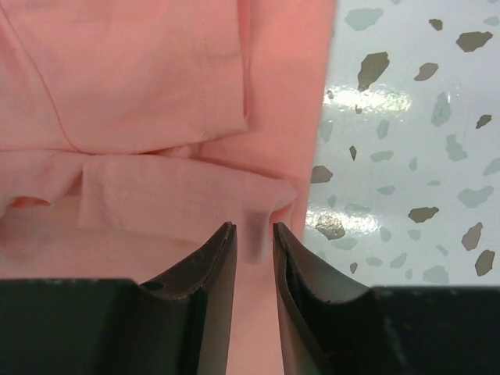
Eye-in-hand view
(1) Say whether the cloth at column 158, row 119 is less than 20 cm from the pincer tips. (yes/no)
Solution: yes
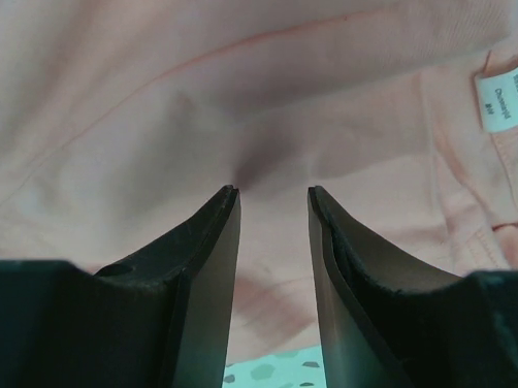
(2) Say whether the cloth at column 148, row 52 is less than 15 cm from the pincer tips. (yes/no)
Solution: yes
